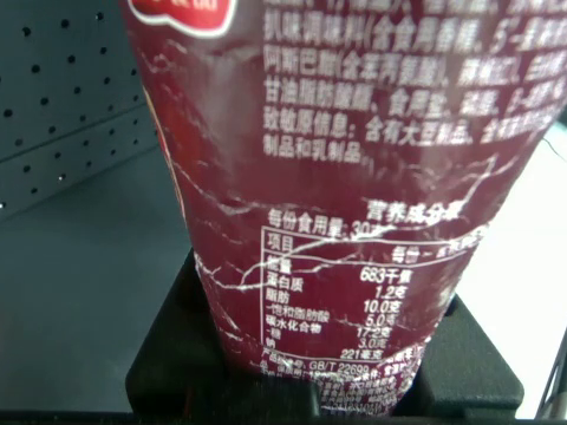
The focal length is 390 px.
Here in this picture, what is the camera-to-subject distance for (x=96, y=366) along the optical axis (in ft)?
0.74

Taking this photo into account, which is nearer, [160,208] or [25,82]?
[25,82]

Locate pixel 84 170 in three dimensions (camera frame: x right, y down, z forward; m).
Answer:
(-0.165, -0.035, 0.313)

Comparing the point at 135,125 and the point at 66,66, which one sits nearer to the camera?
the point at 66,66

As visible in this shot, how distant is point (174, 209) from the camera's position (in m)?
0.33

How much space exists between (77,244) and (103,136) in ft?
0.31

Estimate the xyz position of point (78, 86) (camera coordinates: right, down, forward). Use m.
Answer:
(-0.146, -0.090, 0.270)

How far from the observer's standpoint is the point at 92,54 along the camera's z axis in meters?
0.26

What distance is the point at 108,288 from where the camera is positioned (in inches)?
10.22

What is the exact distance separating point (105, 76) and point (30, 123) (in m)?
0.06

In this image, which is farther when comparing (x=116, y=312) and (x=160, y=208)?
(x=160, y=208)

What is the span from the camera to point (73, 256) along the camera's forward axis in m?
0.27

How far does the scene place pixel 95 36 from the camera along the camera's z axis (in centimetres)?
25.9

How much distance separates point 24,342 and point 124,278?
0.07 meters

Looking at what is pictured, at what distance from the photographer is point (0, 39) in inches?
8.38

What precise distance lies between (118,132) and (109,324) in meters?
0.16

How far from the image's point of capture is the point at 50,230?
273 millimetres

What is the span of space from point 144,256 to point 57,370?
0.312 feet

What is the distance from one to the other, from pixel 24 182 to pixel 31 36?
4.01 inches

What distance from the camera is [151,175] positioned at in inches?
13.57

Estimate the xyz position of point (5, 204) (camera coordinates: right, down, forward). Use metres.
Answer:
(-0.198, -0.005, 0.266)
